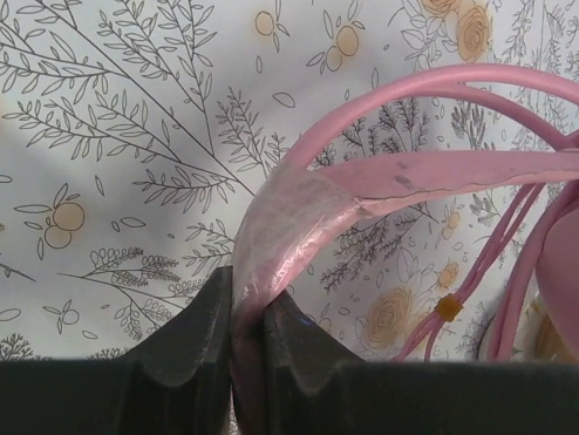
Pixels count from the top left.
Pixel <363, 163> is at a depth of 12.7 centimeters.
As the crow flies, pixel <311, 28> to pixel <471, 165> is 9.2 centimeters.
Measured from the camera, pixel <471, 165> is 12.6 centimeters away.
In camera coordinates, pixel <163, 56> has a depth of 15.0 centimeters.
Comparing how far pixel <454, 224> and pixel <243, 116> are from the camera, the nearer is pixel <243, 116>.
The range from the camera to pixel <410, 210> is 25.7 centimeters.
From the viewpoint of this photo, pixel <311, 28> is 18.3 centimeters away.
